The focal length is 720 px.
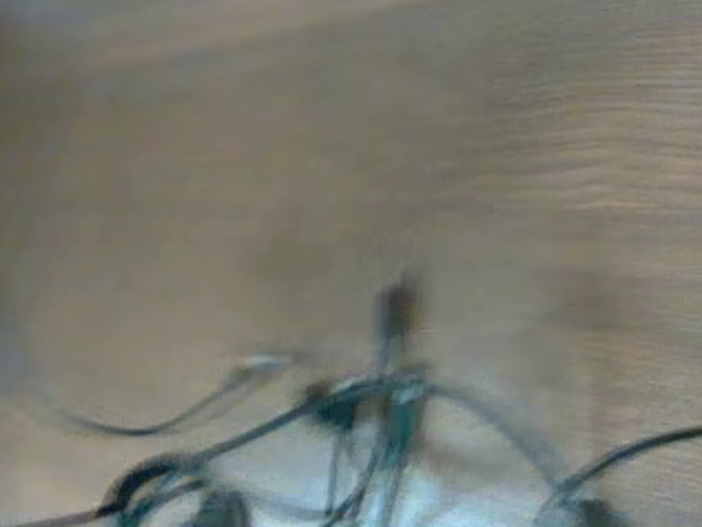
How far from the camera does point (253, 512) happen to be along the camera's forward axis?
0.416m

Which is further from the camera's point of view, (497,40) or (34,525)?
(34,525)

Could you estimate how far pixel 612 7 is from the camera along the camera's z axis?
0.968 ft

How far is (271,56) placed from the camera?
1.453 feet

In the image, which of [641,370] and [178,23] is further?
[178,23]

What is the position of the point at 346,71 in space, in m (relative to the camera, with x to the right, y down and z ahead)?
(-0.002, -0.105, 0.399)

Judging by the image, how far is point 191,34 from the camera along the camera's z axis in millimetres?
502

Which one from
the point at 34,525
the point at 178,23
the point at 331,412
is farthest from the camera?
the point at 34,525

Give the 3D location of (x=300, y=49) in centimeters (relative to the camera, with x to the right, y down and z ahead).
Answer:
(-2.9, -12.5, 42.6)

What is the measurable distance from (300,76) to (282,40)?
0.031 metres

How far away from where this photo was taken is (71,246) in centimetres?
58.4

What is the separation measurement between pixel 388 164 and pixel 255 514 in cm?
21.2

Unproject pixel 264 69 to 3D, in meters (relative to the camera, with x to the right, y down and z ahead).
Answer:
(-0.052, -0.118, 0.447)

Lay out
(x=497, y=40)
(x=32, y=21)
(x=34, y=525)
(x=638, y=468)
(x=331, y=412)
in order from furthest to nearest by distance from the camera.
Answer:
(x=32, y=21)
(x=34, y=525)
(x=331, y=412)
(x=497, y=40)
(x=638, y=468)

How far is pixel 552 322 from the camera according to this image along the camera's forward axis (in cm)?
30.1

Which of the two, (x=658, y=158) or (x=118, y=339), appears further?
(x=118, y=339)

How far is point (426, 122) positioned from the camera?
0.357 metres

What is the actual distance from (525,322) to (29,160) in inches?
19.81

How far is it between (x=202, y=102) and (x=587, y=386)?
319 mm

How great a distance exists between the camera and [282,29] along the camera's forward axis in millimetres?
439

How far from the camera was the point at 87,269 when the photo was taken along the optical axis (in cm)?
56.5

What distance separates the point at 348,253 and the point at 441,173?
6.9cm

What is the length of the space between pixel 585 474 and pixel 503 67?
0.185 metres
